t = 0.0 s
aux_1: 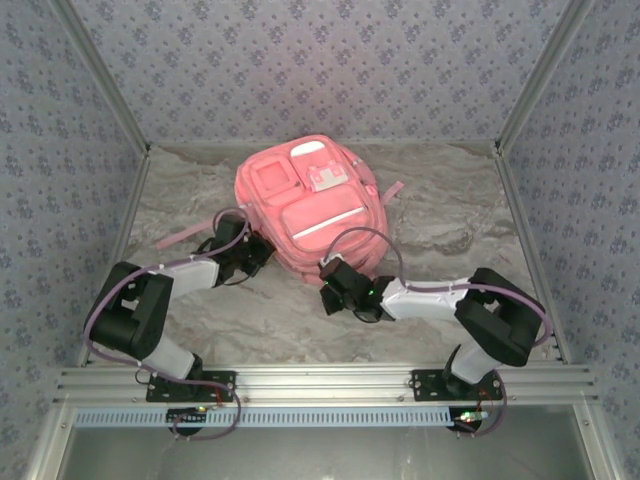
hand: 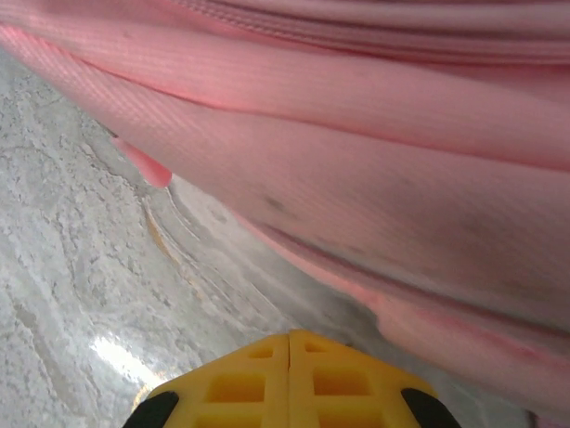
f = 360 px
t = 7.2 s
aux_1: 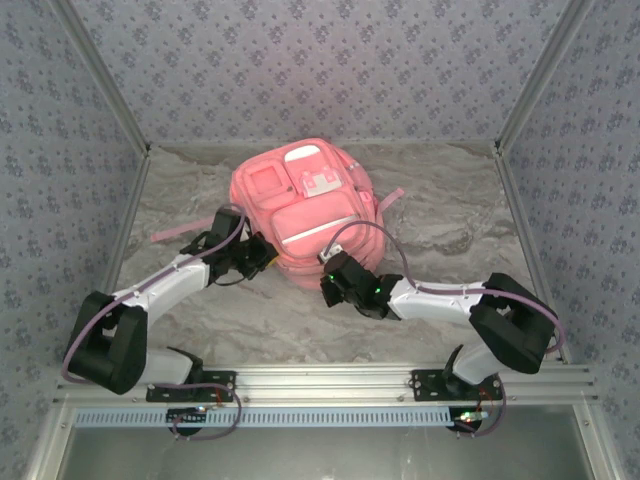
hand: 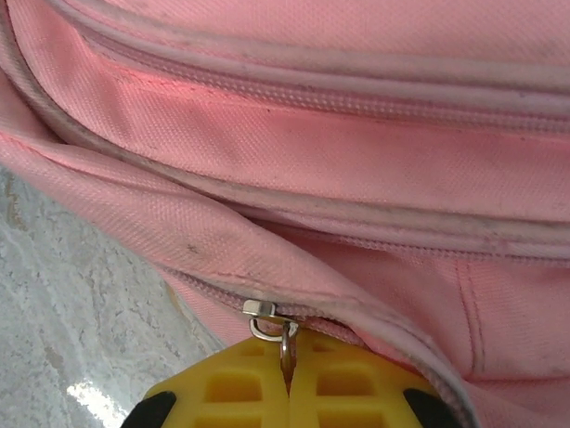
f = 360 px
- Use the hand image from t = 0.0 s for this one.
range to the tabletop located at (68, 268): 13.1cm
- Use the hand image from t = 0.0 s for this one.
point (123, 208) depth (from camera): 13.2cm
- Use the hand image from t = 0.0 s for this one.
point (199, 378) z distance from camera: 6.9cm
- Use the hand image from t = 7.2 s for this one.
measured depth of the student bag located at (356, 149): 7.6cm
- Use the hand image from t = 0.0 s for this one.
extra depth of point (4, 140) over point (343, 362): 7.1cm
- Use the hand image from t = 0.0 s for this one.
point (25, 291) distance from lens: 13.1cm
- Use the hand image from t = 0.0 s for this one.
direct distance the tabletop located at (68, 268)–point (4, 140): 6.2cm
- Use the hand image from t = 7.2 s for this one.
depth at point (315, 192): 7.6cm
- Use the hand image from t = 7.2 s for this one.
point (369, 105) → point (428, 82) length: 1.1cm
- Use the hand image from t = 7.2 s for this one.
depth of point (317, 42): 7.1cm
